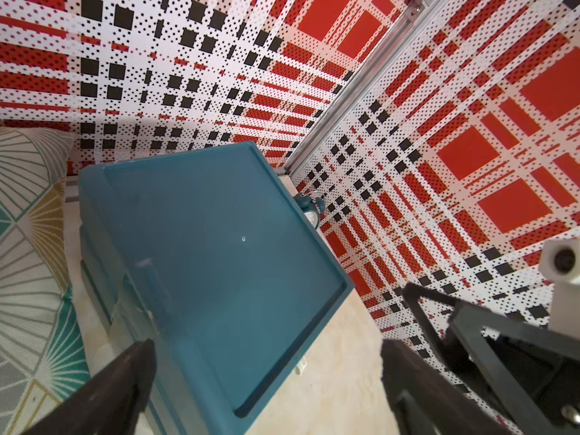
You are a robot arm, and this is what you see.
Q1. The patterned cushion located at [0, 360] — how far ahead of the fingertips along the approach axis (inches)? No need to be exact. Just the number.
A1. 2

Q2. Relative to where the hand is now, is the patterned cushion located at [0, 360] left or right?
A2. left

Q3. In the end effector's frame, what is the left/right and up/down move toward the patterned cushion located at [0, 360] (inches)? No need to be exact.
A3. left: 7; down: 3

